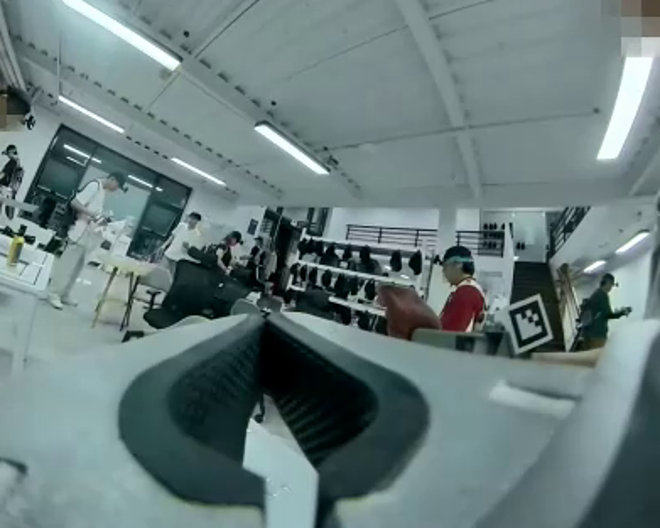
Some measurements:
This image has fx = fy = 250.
| relative depth the spot at pixel (144, 208) wrt the spot at pixel (443, 29) (metres) | 2.4 |
| the spot at pixel (372, 177) observed depth (metres) | 3.9 |
| depth of the spot at pixel (142, 135) (metres) | 3.2 |
| the spot at pixel (407, 169) depth (from camera) (metres) | 3.4 |
| Distance (the spot at pixel (142, 135), the spot at pixel (166, 78)) (metres) | 1.8 |
| camera depth of the spot at pixel (166, 78) (metres) | 2.0 |
| 3D dist the spot at pixel (443, 29) to the spot at pixel (144, 208) (metres) | 4.9 |
